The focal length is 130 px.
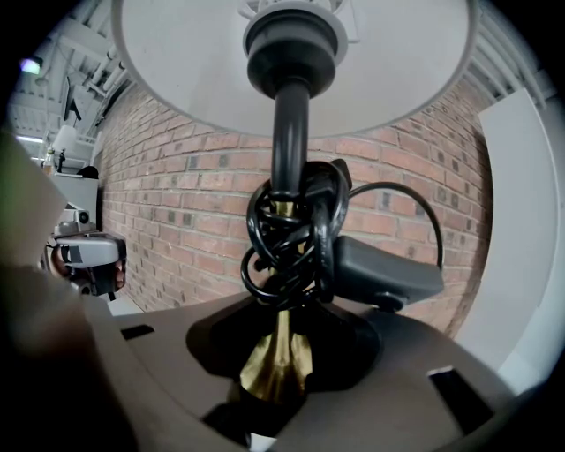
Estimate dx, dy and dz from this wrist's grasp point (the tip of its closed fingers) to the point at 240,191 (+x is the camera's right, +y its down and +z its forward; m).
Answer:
(-0.104, -0.144, 0.217)

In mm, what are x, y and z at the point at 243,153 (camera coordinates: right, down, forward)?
(-107, -193, 315)

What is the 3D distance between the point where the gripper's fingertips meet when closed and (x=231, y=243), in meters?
0.268

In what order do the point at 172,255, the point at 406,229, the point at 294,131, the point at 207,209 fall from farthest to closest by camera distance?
the point at 172,255 → the point at 207,209 → the point at 406,229 → the point at 294,131

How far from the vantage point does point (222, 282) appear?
35.6 cm

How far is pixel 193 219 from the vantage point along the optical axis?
1.160 feet

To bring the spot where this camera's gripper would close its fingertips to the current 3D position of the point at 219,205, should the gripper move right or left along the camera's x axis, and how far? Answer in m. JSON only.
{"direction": "left", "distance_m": 0.168}

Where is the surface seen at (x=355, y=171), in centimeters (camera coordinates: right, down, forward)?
(16.6, -12.9, 27.9)

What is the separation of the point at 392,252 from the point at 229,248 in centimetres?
42.1

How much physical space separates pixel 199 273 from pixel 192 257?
54 millimetres

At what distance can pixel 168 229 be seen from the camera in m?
0.376

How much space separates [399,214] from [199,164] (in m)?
0.563

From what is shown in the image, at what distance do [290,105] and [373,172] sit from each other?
297 millimetres

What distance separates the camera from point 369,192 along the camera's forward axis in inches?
10.93

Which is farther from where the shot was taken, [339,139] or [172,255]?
[172,255]

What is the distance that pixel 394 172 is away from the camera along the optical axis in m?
0.262

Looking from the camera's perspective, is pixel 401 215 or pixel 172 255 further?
pixel 172 255

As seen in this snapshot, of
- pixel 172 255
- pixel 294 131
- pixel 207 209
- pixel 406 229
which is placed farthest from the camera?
pixel 172 255

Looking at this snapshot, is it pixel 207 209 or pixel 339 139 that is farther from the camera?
pixel 207 209

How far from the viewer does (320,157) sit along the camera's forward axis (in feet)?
0.945

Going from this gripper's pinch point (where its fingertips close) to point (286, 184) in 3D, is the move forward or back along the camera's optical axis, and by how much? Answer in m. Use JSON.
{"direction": "back", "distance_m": 0.030}

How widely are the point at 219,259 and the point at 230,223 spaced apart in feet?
0.358

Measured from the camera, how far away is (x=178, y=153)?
13.66 inches

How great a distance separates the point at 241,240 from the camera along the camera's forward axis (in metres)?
0.334

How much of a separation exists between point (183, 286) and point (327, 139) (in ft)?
2.093

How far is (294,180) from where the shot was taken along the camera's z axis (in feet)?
0.249

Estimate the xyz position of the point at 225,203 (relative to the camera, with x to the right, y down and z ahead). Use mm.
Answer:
(-155, -62, 333)
